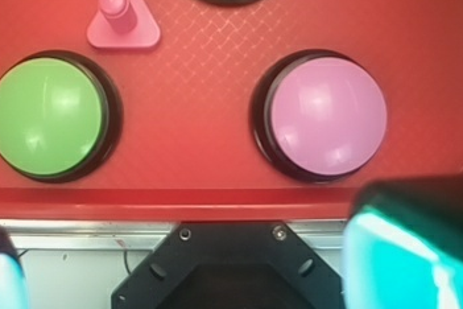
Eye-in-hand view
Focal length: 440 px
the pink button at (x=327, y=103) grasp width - 70 millimetres
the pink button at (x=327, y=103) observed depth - 260 millimetres
